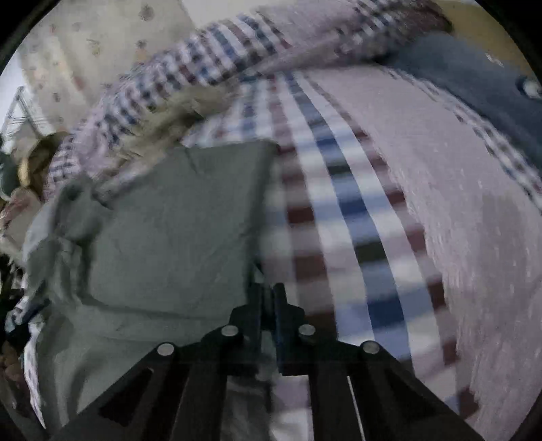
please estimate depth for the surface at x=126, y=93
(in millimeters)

approximately 420 millimeters

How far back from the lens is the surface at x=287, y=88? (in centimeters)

approximately 37.8 centimeters

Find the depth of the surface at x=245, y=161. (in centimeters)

approximately 23.1 centimeters

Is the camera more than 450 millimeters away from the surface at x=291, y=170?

no

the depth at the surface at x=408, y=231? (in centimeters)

approximately 15.4 centimeters

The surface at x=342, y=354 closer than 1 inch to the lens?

no

